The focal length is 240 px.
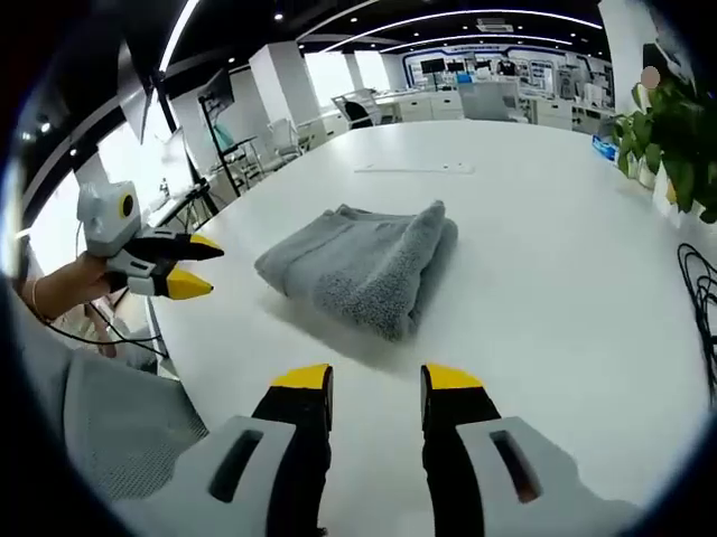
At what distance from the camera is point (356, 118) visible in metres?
2.27

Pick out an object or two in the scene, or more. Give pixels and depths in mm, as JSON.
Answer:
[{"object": "table", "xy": [560, 280], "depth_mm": 194}, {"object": "towel", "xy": [363, 266], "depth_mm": 218}]

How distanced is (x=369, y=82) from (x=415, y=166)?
6511 mm

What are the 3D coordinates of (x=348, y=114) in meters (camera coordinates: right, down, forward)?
(-0.237, -1.603, 2.227)

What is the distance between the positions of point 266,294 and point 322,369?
231 mm

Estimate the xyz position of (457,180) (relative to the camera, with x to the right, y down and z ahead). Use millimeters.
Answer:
(162, -150, 403)

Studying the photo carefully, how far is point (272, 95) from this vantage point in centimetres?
331.5

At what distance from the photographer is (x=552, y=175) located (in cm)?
35.0

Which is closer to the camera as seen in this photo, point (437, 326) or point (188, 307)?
point (437, 326)

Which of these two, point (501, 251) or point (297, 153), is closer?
point (501, 251)

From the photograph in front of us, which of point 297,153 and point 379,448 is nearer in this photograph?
point 379,448

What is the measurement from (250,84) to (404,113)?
3.59 metres

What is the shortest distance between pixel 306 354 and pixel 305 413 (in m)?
0.16

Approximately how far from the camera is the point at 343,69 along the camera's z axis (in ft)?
14.78

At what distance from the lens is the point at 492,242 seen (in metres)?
0.26

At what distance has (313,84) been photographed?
402.9cm

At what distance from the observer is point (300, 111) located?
3.61 m

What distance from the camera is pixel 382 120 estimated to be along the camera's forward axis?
8.452ft
